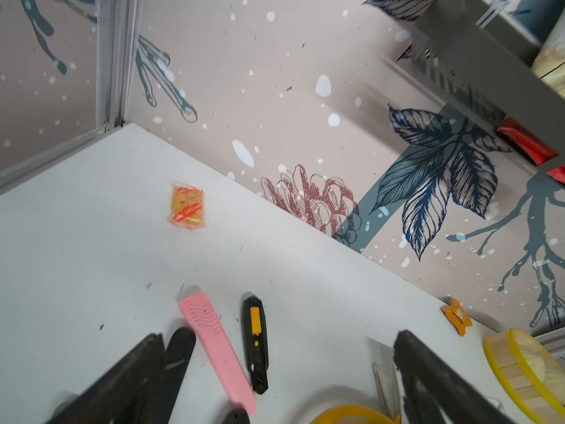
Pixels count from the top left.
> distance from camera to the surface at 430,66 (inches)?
10.3 in.
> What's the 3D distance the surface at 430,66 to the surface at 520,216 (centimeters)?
46.6 cm.
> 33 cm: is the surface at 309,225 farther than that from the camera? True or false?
True.
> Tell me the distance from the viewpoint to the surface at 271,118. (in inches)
18.5 in.
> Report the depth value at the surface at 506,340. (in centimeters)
55.0 cm.
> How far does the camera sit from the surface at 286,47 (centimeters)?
40.2 cm.
